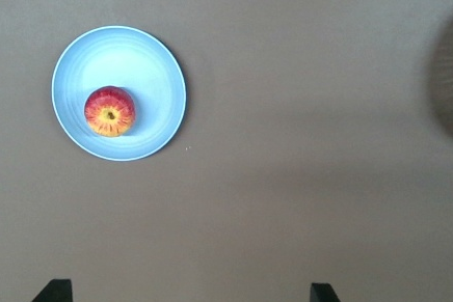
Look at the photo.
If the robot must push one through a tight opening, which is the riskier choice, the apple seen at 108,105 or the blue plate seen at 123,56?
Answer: the blue plate
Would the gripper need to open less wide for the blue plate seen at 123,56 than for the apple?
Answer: no
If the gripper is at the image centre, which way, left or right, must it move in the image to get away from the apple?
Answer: right
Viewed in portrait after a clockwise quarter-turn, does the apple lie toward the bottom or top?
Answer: top
